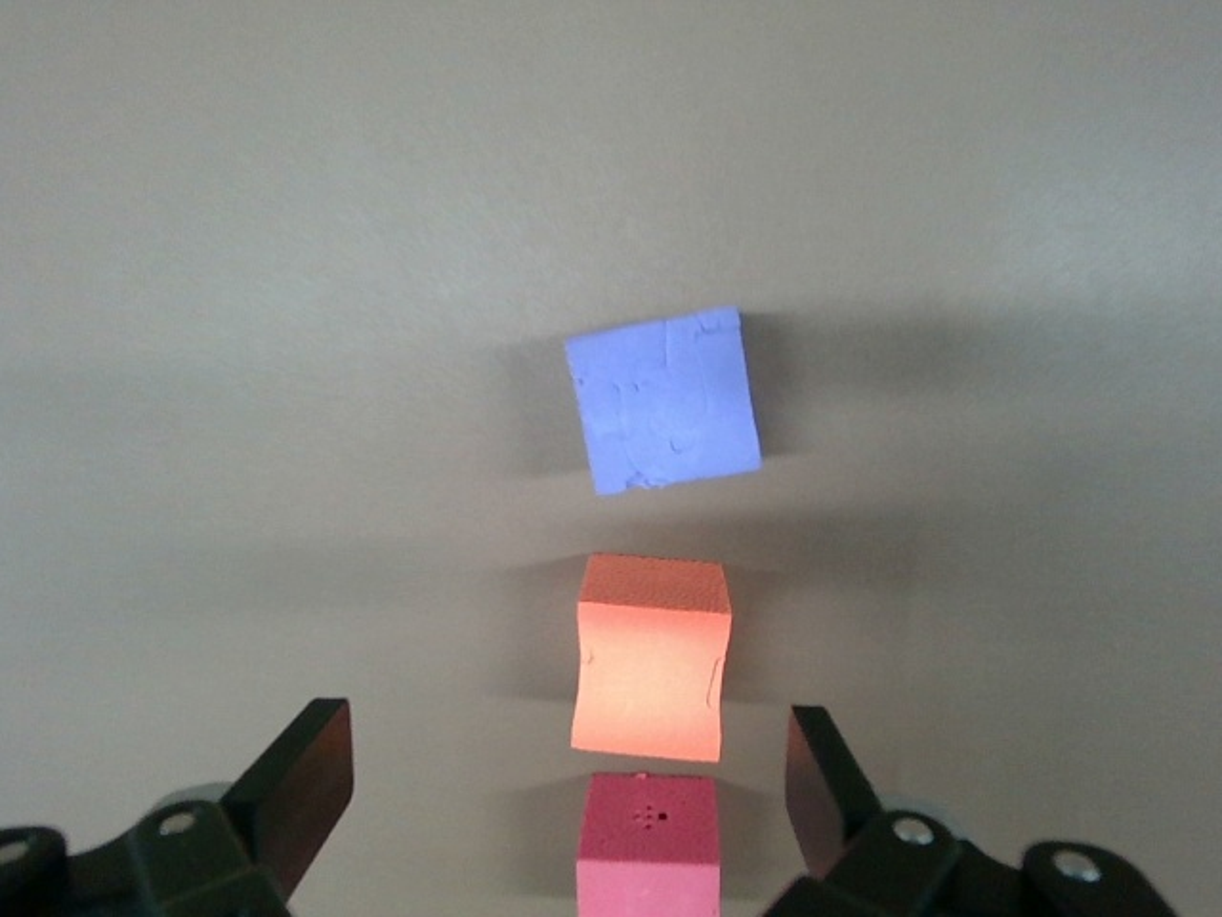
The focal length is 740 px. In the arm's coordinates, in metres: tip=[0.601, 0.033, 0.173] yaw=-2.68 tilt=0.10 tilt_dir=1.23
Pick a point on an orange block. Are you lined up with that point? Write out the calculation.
Orange block: at (652, 658)
Spot straight below the gripper: (621, 543)
Offset right in the picture ≈ 0.014 m
Offset up in the picture ≈ -0.032 m
Picture right, in the arm's axes = (cos(yaw), sin(yaw)) = (cos(-2.68), sin(-2.68)) = (-0.895, -0.445)
Picture up, in the arm's axes = (-sin(yaw), cos(yaw)) = (0.445, -0.895)
Move = offset right × picture right + offset up × picture up = 0.014 × (-0.895, -0.445) + (-0.032) × (0.445, -0.895) = (-0.027, 0.022) m
New position = tip + move = (0.601, 0.033) + (-0.027, 0.022) = (0.574, 0.055) m
Distance to move = √((-0.027)² + 0.022²) = 0.035 m
Lined up (within 0.02 m)? 0.035 ≥ 0.02, so no
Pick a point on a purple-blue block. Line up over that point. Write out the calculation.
Purple-blue block: at (663, 402)
Spot straight below the gripper: (621, 543)
Offset right in the picture ≈ 0.019 m
Offset up in the picture ≈ 0.068 m
Picture right, in the arm's axes = (cos(yaw), sin(yaw)) = (cos(-2.68), sin(-2.68)) = (-0.895, -0.445)
Picture up, in the arm's axes = (-sin(yaw), cos(yaw)) = (0.445, -0.895)
Move = offset right × picture right + offset up × picture up = 0.019 × (-0.895, -0.445) + 0.068 × (0.445, -0.895) = (0.013, -0.069) m
New position = tip + move = (0.601, 0.033) + (0.013, -0.069) = (0.614, -0.036) m
Distance to move = √(0.013² + (-0.069)²) = 0.070 m
Lined up before the move (within 0.02 m)? 0.070 ≥ 0.02, so no
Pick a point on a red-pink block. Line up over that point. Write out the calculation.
Red-pink block: at (652, 851)
Spot straight below the gripper: (621, 543)
Offset right in the picture ≈ 0.013 m
Offset up in the picture ≈ -0.122 m
Picture right, in the arm's axes = (cos(yaw), sin(yaw)) = (cos(-2.68), sin(-2.68)) = (-0.895, -0.445)
Picture up, in the arm's axes = (-sin(yaw), cos(yaw)) = (0.445, -0.895)
Move = offset right × picture right + offset up × picture up = 0.013 × (-0.895, -0.445) + (-0.122) × (0.445, -0.895) = (-0.066, 0.103) m
New position = tip + move = (0.601, 0.033) + (-0.066, 0.103) = (0.535, 0.136) m
Distance to move = √((-0.066)² + 0.103²) = 0.122 m
Lined up before the move (within 0.02 m)? 0.122 ≥ 0.02, so no
